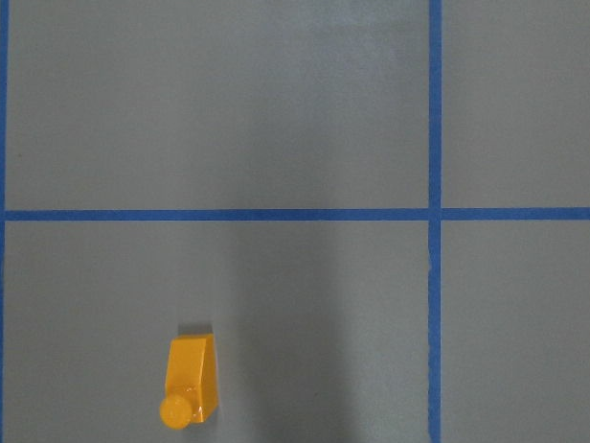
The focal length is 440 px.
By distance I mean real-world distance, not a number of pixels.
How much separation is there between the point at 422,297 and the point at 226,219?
17.9cm

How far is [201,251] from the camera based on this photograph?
0.39 metres

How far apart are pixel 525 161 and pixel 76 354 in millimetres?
425

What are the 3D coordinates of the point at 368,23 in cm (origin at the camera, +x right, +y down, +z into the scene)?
(6.1, -16.6, 37.1)

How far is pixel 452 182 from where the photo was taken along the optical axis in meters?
0.36

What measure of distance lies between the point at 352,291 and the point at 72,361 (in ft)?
0.87

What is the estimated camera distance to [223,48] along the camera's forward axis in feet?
1.28

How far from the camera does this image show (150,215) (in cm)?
39.8

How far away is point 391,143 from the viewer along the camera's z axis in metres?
0.37

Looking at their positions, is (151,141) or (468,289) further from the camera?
(151,141)

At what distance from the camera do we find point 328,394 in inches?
14.75

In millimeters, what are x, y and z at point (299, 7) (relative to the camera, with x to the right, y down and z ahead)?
(4, -183, 379)

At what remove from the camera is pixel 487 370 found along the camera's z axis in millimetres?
356

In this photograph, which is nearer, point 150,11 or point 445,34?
point 445,34

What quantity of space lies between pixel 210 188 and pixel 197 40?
5.17 inches

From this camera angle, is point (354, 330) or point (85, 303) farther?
point (85, 303)

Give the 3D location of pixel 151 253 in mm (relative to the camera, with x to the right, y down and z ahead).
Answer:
(-128, 29, 398)

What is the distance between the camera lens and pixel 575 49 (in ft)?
1.14

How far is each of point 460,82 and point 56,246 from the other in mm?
384

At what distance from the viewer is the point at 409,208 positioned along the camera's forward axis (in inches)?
14.38

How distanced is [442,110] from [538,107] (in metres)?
0.07
